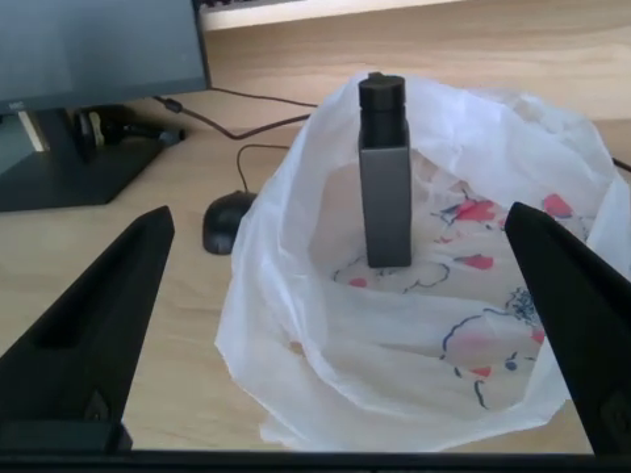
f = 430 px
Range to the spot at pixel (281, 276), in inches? 11 inches from the camera.
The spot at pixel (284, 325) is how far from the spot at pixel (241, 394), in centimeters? It comes to 5 centimeters.
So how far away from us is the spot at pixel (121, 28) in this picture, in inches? That's 20 inches.
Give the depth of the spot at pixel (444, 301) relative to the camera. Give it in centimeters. 31 centimeters from the camera.
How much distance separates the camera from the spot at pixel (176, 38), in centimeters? The camera is 50 centimeters from the spot at pixel (176, 38).
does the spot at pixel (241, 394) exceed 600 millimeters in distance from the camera no
